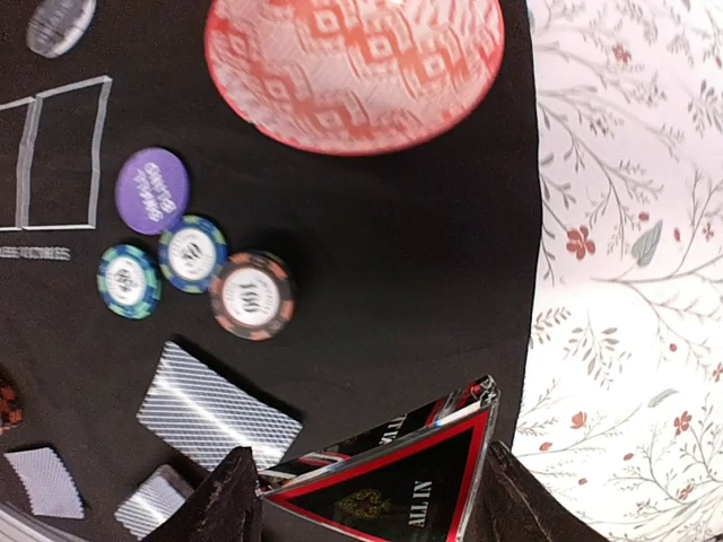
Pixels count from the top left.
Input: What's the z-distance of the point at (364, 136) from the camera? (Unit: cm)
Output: 13.7
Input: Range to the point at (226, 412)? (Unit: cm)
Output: 19.2
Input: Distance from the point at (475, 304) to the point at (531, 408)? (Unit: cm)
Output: 7.1
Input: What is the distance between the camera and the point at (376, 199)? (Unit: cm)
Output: 18.3
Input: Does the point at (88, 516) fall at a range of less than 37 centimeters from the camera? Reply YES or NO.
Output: YES.
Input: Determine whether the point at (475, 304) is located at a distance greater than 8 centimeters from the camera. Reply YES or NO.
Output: YES.
